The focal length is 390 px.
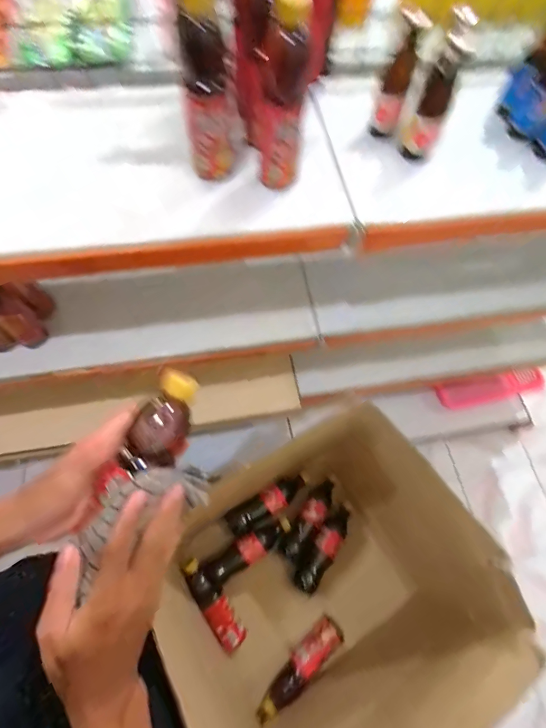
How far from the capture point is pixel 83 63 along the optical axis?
60.4 cm

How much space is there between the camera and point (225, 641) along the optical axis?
2.448ft

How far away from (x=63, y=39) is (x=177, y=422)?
2.085ft

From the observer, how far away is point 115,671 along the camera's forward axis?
31.4 cm

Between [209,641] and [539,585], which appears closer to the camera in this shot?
[209,641]

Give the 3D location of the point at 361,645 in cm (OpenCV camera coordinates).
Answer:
(18.1, 57.2, 79.0)

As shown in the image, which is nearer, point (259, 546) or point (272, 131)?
point (272, 131)

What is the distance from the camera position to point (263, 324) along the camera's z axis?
2.645 ft

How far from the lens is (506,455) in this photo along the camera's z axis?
4.595ft

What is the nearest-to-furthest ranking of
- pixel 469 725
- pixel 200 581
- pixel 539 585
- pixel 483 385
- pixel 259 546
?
1. pixel 469 725
2. pixel 200 581
3. pixel 259 546
4. pixel 483 385
5. pixel 539 585

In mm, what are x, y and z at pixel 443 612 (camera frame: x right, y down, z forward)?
(320, 465, 728)

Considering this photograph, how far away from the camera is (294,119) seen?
1.436 feet

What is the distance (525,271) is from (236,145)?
3.607 ft

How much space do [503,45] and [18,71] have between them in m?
0.767

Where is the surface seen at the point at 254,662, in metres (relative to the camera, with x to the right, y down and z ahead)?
(-0.040, 0.661, 0.861)

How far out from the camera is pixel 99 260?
463mm

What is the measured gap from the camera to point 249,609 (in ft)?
3.102

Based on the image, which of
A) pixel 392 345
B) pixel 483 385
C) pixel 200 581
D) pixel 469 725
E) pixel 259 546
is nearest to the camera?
pixel 469 725

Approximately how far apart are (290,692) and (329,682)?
7.9cm

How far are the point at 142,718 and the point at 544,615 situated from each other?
170.2 cm

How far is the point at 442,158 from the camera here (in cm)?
55.8

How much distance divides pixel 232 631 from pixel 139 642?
525 mm

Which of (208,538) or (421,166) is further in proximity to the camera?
(208,538)
